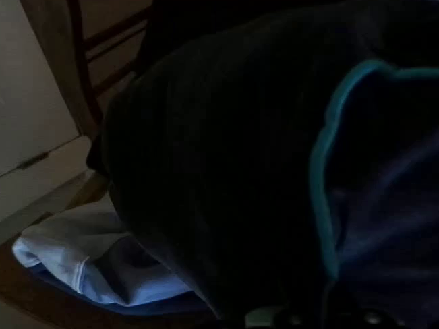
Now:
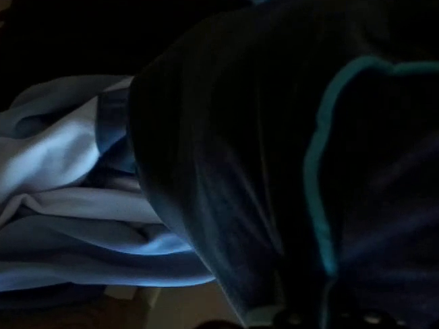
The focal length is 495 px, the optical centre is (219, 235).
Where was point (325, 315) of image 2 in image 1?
on the gripper
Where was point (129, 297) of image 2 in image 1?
hidden
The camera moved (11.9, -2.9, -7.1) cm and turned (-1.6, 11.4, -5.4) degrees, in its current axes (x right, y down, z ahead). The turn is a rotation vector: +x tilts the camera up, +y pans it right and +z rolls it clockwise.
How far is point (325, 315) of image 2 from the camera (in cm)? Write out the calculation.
In image 1: it moves with the camera, so can't triangulate
Depth ≈ 13.8 cm
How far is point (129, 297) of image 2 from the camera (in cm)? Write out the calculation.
In image 1: hidden, so can't triangulate
Depth ≈ 64.9 cm
